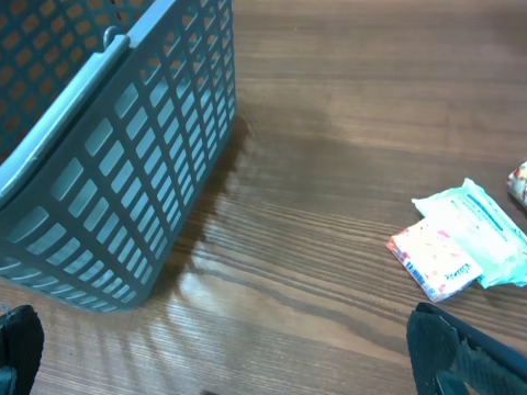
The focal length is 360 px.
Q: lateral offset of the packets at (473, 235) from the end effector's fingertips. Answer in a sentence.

Taken left-right from the claw, the packets at (473, 235) is located 25.3 centimeters right.

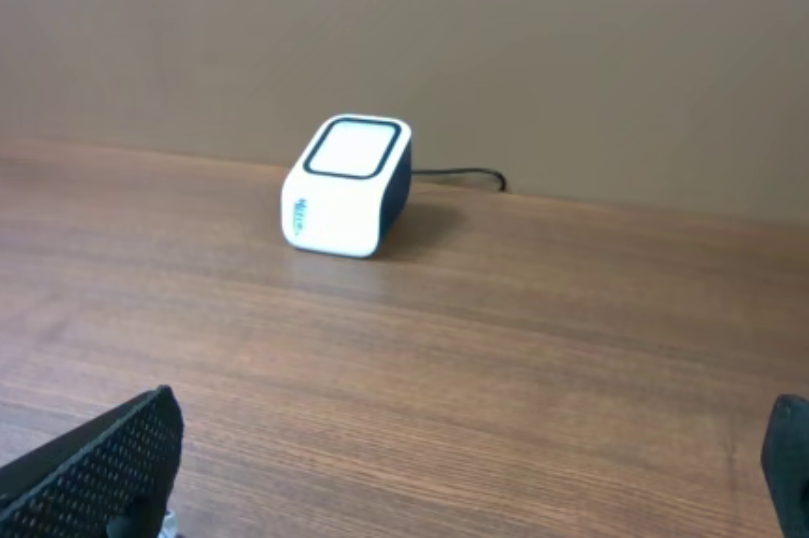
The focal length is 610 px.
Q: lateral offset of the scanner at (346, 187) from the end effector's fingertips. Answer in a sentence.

Taken left-right from the claw, the scanner at (346, 187) is located 10.6 centimeters left.

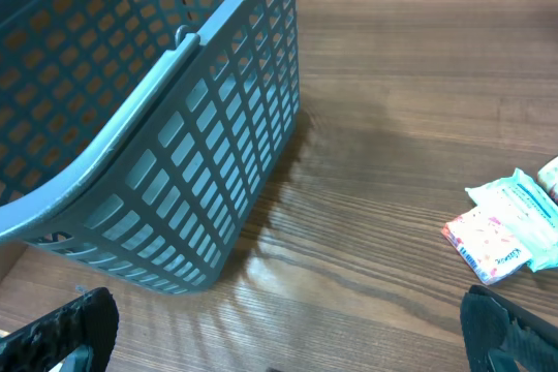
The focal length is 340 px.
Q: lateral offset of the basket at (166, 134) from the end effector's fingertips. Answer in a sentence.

Taken left-right from the claw, the basket at (166, 134) is located 8.6 centimeters left.

